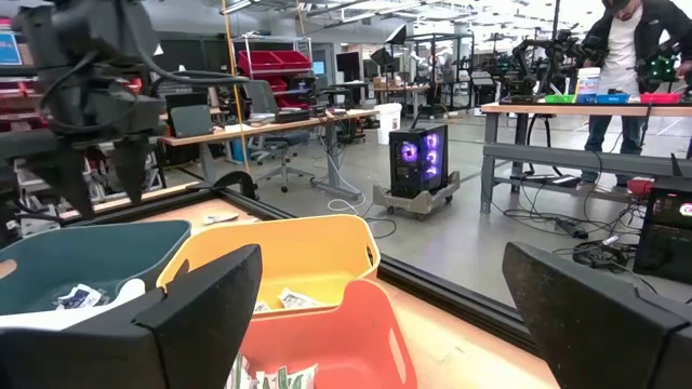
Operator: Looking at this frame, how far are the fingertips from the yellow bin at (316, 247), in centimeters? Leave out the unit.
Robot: 33.9
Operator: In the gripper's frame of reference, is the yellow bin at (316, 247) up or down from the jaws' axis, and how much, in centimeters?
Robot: down by 16.2
